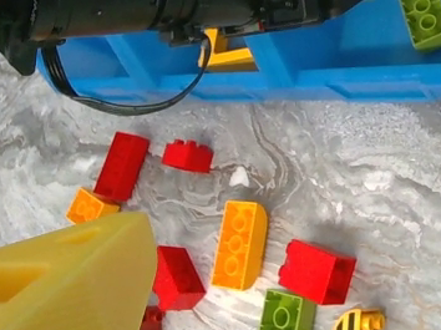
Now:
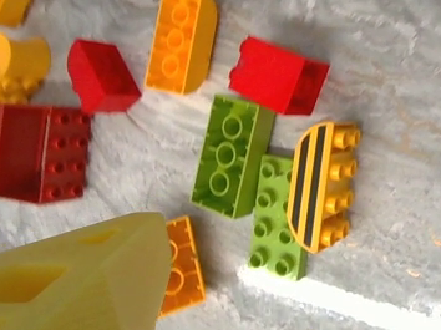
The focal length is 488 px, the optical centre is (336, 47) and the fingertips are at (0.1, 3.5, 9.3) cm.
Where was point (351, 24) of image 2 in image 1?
[371, 224]
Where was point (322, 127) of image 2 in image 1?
[351, 314]
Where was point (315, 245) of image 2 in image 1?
out of view
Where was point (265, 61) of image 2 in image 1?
[306, 259]
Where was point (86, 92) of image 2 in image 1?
[163, 292]
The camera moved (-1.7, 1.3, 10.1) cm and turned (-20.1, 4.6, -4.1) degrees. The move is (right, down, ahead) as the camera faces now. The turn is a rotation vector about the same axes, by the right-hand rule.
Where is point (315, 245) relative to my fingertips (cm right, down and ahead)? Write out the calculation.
In image 1: out of view, so can't triangulate
Depth: about 23.2 cm
Right of the camera = (x - centre x) * depth / focal length = (315 - 336) * 23.2 / 488 = -1.0 cm
Down from the camera = (y - centre y) * depth / focal length = (245 - 47) * 23.2 / 488 = 9.4 cm
From the fingertips = (right, down, depth) - fingertips = (-1.0, 9.4, 23.2) - (0.1, 3.5, 9.3) = (-1.1, 5.9, 13.9) cm
If I closed now, would that point be between the fingertips? no
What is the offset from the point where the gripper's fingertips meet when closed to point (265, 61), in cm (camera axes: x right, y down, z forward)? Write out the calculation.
In image 1: (306, 259)
Lens distortion: small, but the point shifts too little to triangulate reliably
Depth: about 25.6 cm
Right of the camera = (x - centre x) * depth / focal length = (265 - 336) * 25.6 / 488 = -3.7 cm
Down from the camera = (y - centre y) * depth / focal length = (61 - 47) * 25.6 / 488 = 0.7 cm
From the fingertips = (right, down, depth) - fingertips = (-3.7, 0.7, 25.6) - (0.1, 3.5, 9.3) = (-3.8, -2.8, 16.3) cm
If I closed now, would that point be between the fingertips? no
